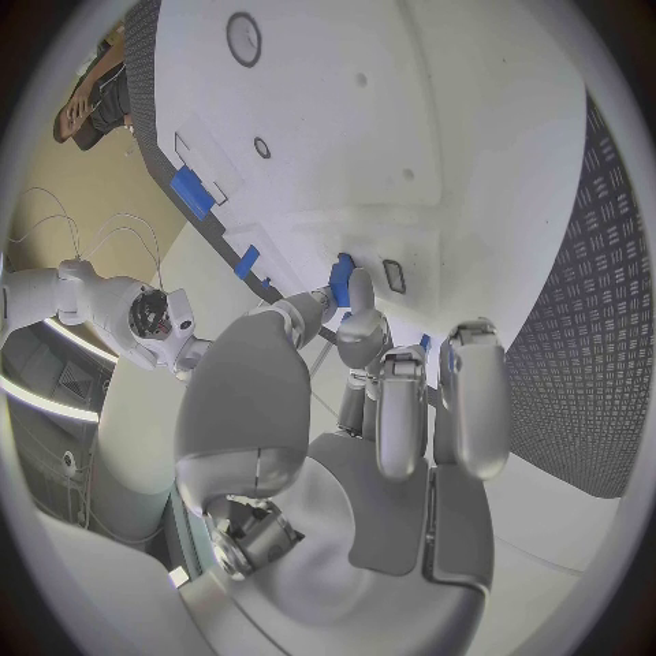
Tell me how far into the scene the board located at (410, 137) sits, measured from the camera. Use m.
0.045
Tell me how far into the scene point (216, 284) sits, measured from the camera. Use m.
1.080
Tell me how far into the scene point (470, 306) sits, measured from the camera. Use m.
0.088
Tell me how far into the scene point (489, 316) sits, measured from the camera. Use m.
0.081
Tell me how far into the scene point (308, 159) sits, measured from the camera. Use m.
0.075
Tell me how far into the scene point (298, 182) sits, measured from the camera. Use m.
0.092
In this image, is point (317, 151) over 0.11 m away from the camera? (yes/no)
No.
